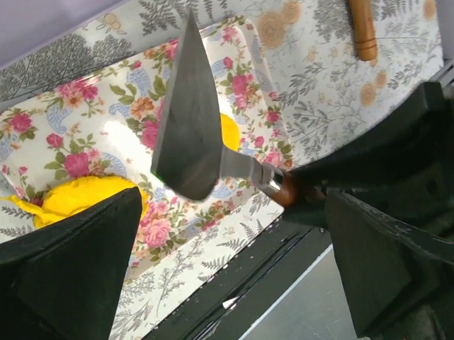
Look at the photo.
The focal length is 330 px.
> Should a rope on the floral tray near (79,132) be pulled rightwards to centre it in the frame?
yes
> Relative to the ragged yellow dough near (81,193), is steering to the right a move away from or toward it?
away from
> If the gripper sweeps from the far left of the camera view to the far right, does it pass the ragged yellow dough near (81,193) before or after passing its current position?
before
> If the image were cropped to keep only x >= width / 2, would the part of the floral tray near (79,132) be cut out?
yes
